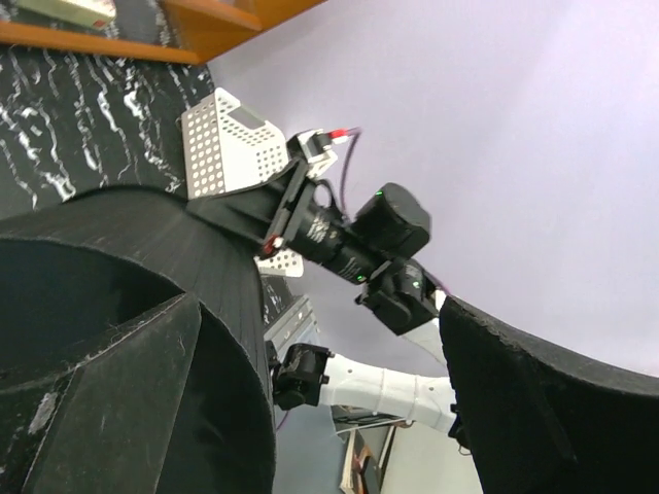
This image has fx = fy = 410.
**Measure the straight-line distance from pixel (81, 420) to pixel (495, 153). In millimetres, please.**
735 mm

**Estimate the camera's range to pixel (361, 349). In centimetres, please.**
90.9 cm

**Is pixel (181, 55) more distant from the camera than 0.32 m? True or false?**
true

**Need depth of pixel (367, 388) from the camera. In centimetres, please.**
57.4 cm

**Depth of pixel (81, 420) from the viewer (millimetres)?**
77 mm

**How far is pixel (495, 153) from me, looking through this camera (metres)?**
0.694 m

